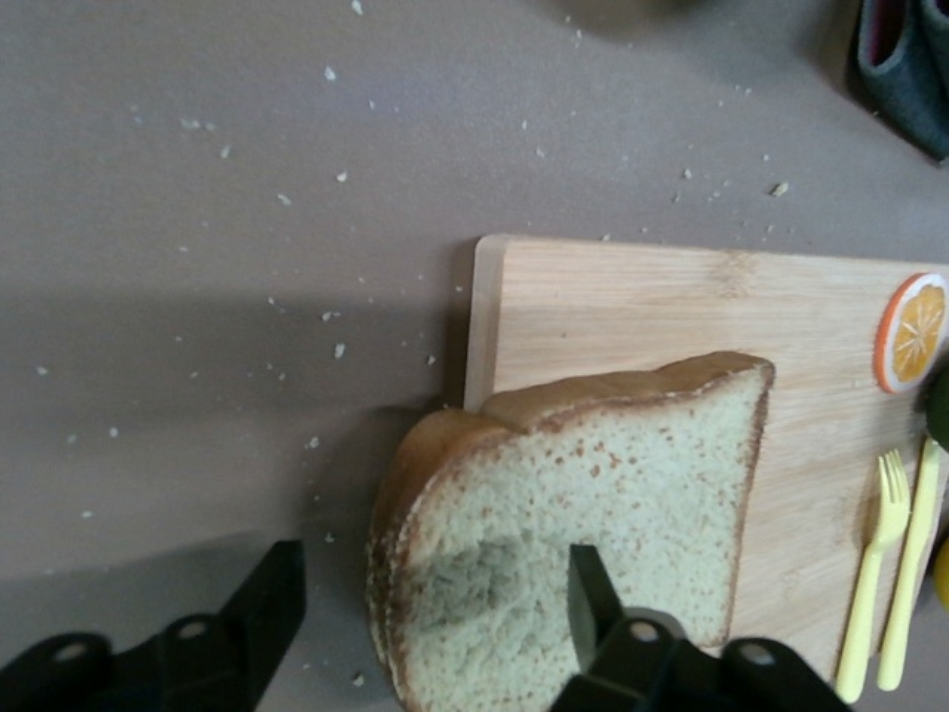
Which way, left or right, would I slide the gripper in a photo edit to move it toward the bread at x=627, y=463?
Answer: right
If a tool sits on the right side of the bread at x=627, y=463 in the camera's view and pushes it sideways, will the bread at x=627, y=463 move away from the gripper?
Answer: no
